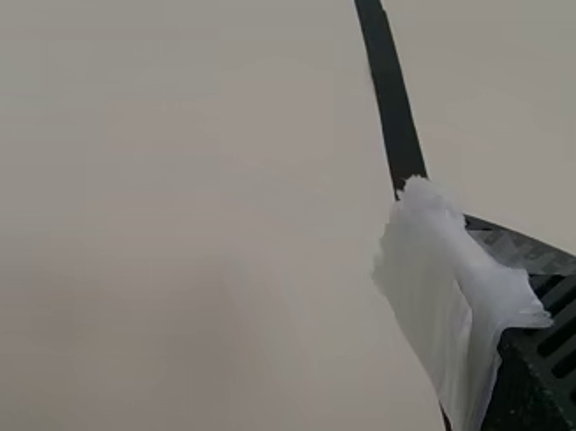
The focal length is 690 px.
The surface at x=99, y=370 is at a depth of 0.294 m.
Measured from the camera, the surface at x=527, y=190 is 0.388 m away.
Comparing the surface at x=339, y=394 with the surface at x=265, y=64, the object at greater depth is the surface at x=265, y=64.
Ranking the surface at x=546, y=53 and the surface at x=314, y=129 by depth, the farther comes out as the surface at x=546, y=53.
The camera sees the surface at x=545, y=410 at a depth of 0.080 m.
